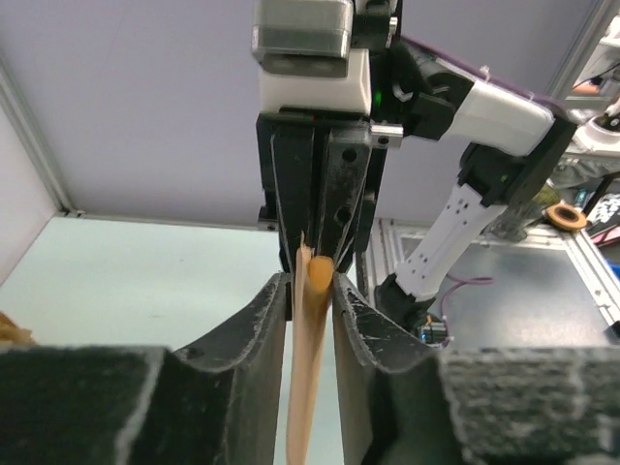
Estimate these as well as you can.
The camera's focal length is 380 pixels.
Give an estimate of the distance between the spot at [305, 127] and the spot at [3, 195].
1) 54 centimeters
2) 81 centimeters
3) 122 centimeters
2
Give an estimate of the distance between the spot at [571, 341] and the spot at [297, 41].
1) 48 centimeters
2) 84 centimeters
2
Give an estimate of the distance between the spot at [251, 189] and the spot at [2, 116].
1) 24 centimeters
2) 50 centimeters
3) 12 centimeters
2
Give me the depth of the spot at [60, 425].
1) 5 centimeters
2) 3 centimeters
2
